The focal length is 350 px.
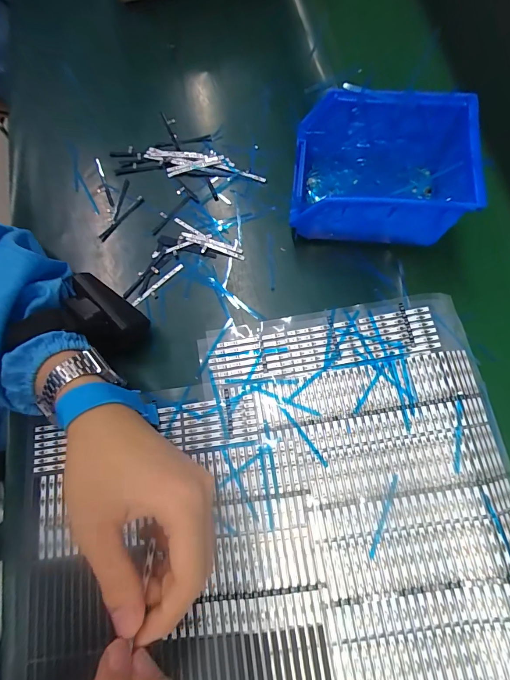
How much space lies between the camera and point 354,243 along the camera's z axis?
330 millimetres

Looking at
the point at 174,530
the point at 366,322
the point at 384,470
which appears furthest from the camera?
the point at 366,322

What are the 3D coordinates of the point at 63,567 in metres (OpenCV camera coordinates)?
(-0.148, 0.176, 0.270)

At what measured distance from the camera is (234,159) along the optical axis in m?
0.366

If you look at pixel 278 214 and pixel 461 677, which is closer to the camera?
pixel 461 677

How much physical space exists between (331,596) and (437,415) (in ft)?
0.512

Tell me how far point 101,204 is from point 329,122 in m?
0.237

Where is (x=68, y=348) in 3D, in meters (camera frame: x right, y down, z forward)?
(-0.136, 0.006, 0.255)

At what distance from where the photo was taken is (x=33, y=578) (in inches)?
10.54

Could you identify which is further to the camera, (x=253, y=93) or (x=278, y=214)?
(x=253, y=93)

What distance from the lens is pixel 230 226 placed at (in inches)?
13.53

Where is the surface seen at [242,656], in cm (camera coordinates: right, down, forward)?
(-0.9, 22.4, 24.9)

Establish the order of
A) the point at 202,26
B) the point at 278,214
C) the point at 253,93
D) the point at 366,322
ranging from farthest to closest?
the point at 202,26 → the point at 253,93 → the point at 278,214 → the point at 366,322

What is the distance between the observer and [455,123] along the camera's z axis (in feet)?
0.952

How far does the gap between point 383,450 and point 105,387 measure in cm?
21.6

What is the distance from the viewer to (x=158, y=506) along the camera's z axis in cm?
19.3

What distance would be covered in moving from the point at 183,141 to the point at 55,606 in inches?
17.40

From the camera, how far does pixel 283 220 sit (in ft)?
1.127

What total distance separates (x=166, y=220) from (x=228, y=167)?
87 mm

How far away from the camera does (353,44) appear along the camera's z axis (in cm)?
80.8

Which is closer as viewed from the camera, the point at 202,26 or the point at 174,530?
the point at 174,530

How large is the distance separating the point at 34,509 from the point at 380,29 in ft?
3.633

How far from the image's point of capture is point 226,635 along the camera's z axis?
0.252 meters
